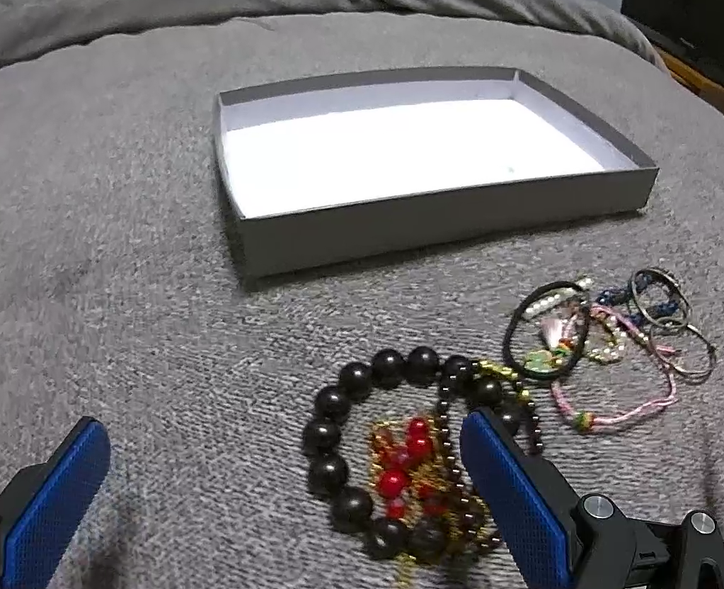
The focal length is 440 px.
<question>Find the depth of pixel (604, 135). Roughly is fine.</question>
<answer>0.30 meters</answer>
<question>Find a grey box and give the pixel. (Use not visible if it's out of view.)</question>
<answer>(435, 225)</answer>
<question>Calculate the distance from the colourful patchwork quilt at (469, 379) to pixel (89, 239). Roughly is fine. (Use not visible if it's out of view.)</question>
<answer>not visible</answer>
